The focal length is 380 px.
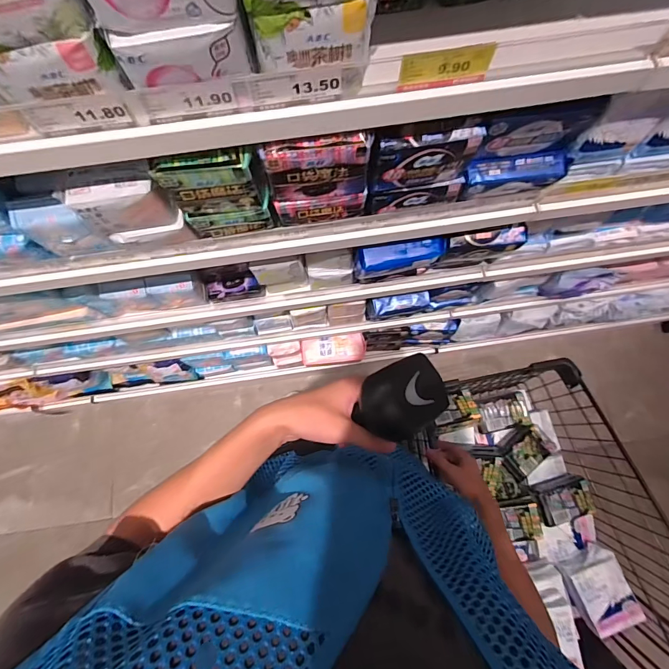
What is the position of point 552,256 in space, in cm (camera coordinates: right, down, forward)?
(51.8, -18.4, 91.0)

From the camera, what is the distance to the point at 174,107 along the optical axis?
37.1cm

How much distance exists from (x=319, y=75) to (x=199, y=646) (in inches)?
17.15

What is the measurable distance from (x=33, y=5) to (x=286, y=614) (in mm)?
440

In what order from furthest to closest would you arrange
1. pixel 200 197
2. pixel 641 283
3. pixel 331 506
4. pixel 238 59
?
1. pixel 641 283
2. pixel 200 197
3. pixel 238 59
4. pixel 331 506

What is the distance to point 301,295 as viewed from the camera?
0.885m

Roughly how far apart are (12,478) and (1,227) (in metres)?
1.631

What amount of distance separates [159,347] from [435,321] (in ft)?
2.784

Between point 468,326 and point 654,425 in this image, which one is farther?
point 654,425

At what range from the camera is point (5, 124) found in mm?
372

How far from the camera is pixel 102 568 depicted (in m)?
0.257

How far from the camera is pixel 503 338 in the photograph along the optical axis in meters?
1.437

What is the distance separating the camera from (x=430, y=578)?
26.9cm

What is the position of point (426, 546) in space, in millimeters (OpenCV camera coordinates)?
(74, 172, 311)

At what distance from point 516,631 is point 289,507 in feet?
0.552

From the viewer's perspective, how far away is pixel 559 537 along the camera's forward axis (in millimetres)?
839

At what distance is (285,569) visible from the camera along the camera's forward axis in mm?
225

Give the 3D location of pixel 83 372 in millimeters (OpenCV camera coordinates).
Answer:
(-805, 121, 1230)

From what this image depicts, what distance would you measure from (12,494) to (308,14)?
2069 millimetres

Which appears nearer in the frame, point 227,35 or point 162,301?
point 227,35

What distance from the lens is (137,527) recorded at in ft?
1.078

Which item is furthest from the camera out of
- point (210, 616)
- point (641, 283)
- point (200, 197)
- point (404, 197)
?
point (641, 283)

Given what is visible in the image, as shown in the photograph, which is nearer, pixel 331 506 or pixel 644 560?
pixel 331 506
